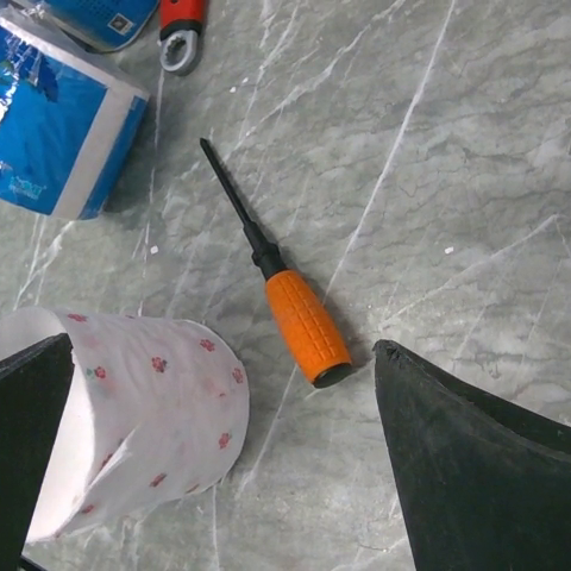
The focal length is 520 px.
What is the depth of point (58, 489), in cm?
22.3
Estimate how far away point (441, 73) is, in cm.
25.9
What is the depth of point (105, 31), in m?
0.394
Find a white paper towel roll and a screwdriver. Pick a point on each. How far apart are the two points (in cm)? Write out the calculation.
White paper towel roll: pixel (154, 416), depth ≈ 24.3 cm
Screwdriver: pixel (308, 330), depth ≈ 26.0 cm
Difference in the image plane ≈ 8.5 cm
Depth difference = 26.0 − 24.3 = 1.7 cm
Straight-line distance = √(difference in the image plane² + depth difference²) = √(8.5² + 1.7²) = 8.7 cm
